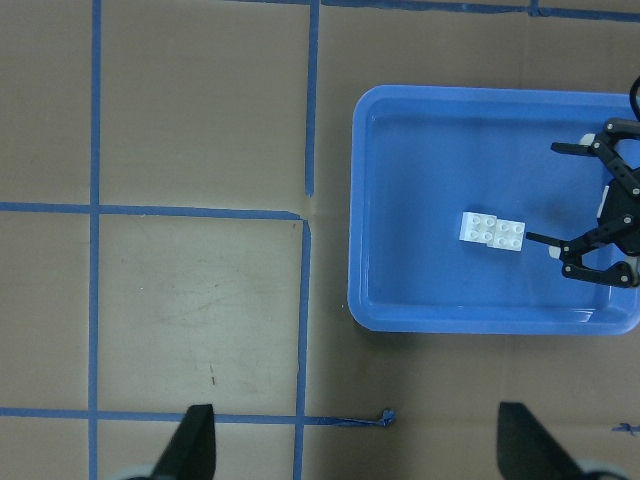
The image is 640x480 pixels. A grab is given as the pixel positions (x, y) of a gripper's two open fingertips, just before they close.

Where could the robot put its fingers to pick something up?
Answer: [[483, 253], [494, 207]]

